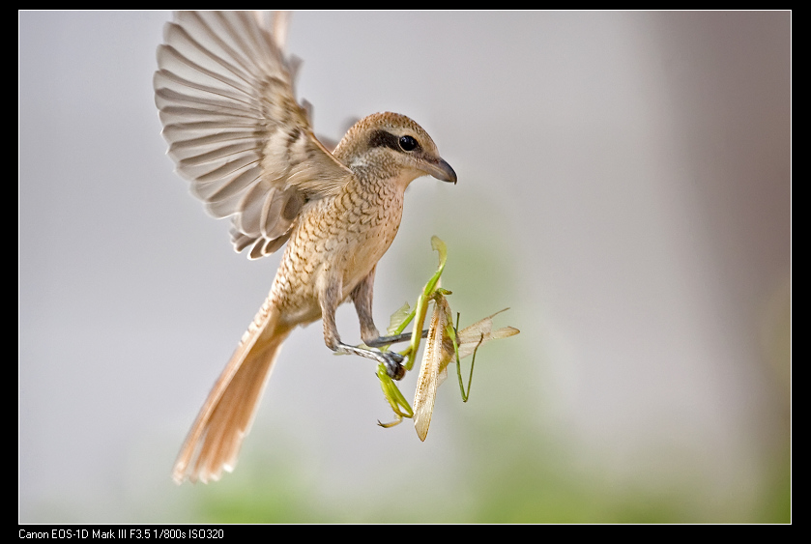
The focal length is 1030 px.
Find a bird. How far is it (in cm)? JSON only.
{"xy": [280, 201], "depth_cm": 47.7}
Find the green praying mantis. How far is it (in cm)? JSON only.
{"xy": [435, 348], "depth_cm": 39.8}
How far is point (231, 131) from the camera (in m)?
0.453
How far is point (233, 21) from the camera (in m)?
0.421
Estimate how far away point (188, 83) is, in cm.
44.0
